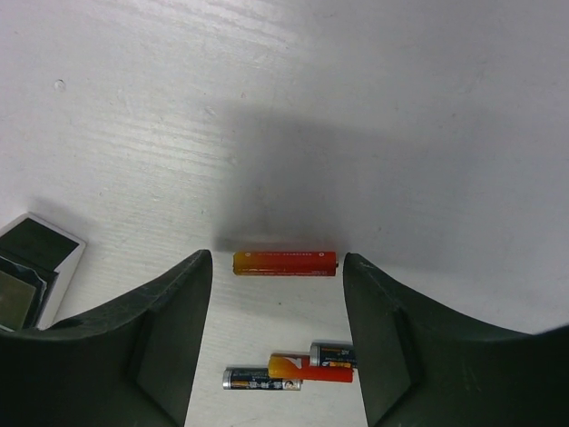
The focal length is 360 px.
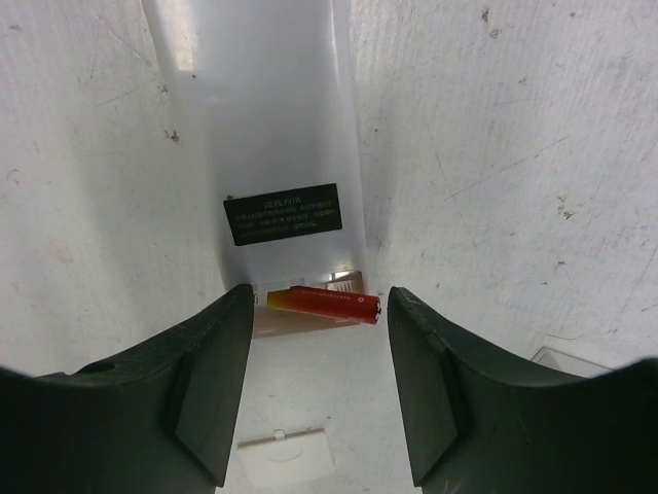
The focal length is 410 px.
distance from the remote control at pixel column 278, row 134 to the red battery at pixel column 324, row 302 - 60 millimetres
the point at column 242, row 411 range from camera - 203 millimetres
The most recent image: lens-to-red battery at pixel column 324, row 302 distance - 145 millimetres
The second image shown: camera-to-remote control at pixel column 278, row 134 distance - 121 millimetres
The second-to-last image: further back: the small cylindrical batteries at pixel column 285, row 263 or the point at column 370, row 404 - the small cylindrical batteries at pixel column 285, row 263
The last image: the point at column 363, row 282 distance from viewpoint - 150 millimetres
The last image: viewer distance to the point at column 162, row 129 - 135 millimetres
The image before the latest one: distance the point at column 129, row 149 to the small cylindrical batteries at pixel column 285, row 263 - 76 millimetres
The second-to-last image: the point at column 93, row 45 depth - 118 millimetres
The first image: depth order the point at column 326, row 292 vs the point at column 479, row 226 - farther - the point at column 326, row 292
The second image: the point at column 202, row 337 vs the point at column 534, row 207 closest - the point at column 202, row 337
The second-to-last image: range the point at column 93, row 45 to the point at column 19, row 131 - 48 millimetres
